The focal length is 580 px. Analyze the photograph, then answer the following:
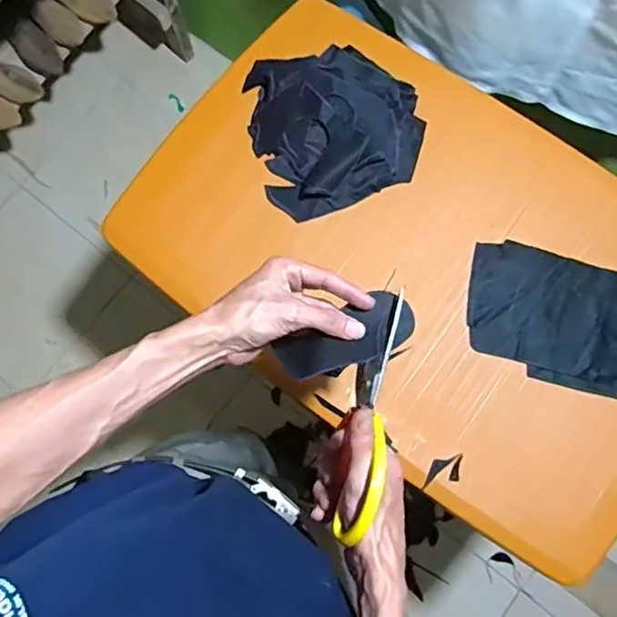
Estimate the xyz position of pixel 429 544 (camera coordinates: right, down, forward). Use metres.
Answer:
(0.285, 0.558, 1.367)

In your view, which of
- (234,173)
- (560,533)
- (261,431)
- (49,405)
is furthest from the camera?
(261,431)

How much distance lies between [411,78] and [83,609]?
76.6 cm

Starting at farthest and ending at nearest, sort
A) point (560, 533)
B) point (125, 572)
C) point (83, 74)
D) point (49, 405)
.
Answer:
1. point (83, 74)
2. point (560, 533)
3. point (49, 405)
4. point (125, 572)

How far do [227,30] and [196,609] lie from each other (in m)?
1.501

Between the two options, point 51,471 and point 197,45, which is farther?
point 197,45

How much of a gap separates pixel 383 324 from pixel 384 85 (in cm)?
43.4

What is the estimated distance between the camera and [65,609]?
0.792 ft

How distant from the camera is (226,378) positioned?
1.454m

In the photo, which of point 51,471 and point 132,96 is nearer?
point 51,471

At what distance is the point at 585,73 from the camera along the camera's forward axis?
31.49 inches

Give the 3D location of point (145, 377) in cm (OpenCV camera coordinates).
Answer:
(-12.7, 5.4, 45.0)

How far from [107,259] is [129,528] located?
1.315 meters

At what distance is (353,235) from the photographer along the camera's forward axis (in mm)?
763

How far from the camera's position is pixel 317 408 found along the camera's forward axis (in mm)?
700

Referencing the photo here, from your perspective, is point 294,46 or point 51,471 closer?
point 51,471

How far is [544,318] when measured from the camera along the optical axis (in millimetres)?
731

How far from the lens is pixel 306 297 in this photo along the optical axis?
53.3cm

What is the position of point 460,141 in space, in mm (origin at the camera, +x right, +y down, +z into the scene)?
(206, -227, 785)

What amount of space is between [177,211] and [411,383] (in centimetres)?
38.4

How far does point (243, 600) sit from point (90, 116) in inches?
61.93

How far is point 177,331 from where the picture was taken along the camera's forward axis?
46.2cm

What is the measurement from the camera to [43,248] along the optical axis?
1.516 meters
